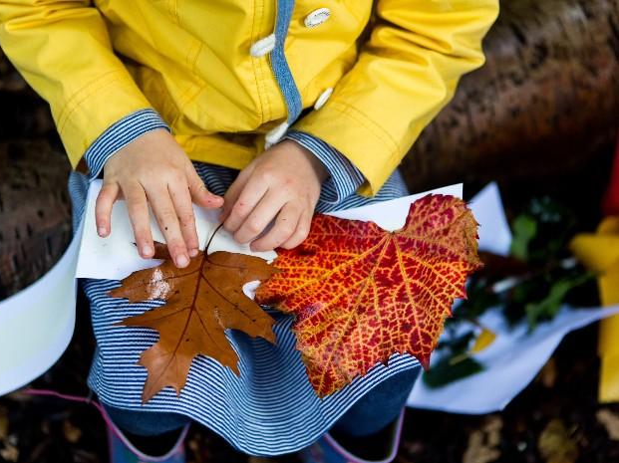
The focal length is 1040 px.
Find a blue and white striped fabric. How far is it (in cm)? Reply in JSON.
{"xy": [210, 384], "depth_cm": 89.3}
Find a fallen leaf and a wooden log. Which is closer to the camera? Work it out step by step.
Fallen leaf: at (374, 287), depth ≈ 87.3 cm
Wooden log: at (15, 206), depth ≈ 109.2 cm
Compare the depths: 87.3 < 109.2
Closer: fallen leaf
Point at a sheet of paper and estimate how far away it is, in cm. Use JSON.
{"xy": [52, 306], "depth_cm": 98.7}
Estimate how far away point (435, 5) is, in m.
0.917
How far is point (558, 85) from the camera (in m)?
1.219
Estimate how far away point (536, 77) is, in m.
1.208
